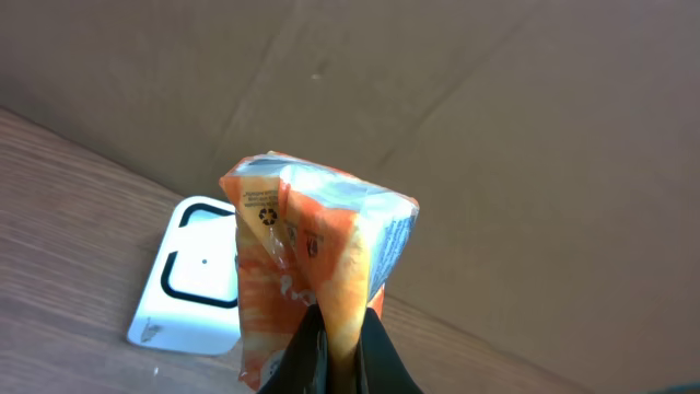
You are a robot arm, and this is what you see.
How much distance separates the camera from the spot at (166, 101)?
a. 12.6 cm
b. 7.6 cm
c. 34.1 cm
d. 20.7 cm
c

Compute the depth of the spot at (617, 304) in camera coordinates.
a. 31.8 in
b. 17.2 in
b

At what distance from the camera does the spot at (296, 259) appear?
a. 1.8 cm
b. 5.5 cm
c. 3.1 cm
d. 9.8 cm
d

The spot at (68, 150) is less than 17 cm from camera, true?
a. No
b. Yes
a

